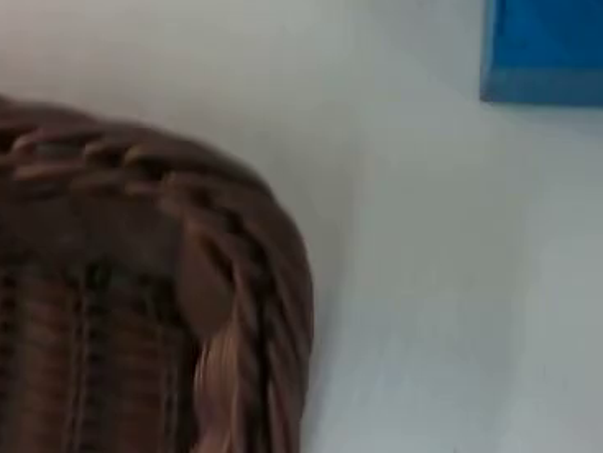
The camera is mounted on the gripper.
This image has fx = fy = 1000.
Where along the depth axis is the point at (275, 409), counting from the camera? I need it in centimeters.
19.9

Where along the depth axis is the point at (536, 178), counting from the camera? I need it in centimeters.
26.1

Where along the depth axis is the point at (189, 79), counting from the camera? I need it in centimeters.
27.4

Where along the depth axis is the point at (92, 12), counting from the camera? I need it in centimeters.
27.8

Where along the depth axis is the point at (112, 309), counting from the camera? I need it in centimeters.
25.8

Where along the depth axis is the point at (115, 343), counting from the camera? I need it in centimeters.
25.7

